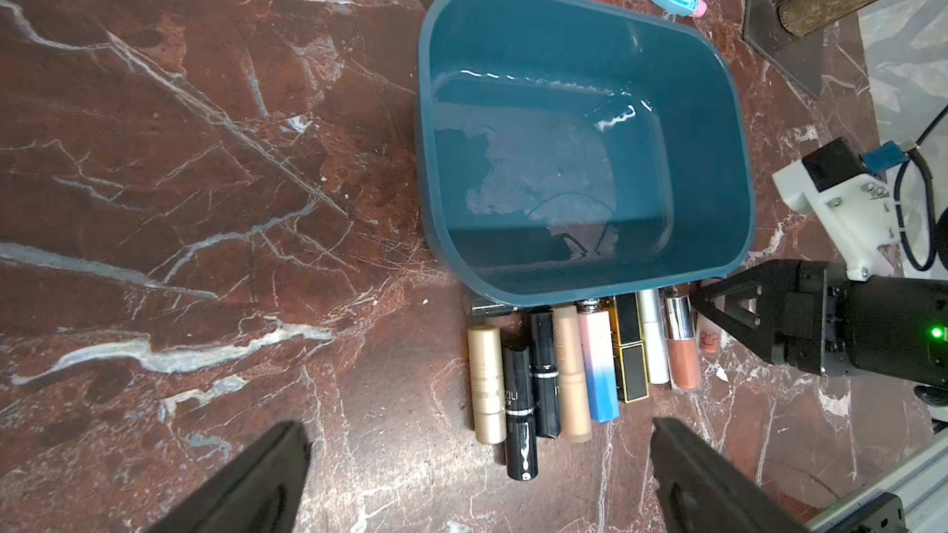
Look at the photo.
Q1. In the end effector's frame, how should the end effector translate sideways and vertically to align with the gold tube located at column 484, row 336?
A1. right by 0.005 m, then down by 0.063 m

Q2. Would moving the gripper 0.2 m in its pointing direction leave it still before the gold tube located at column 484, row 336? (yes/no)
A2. no

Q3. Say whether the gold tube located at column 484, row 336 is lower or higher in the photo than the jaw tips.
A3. higher

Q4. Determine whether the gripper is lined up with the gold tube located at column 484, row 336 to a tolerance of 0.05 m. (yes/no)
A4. no

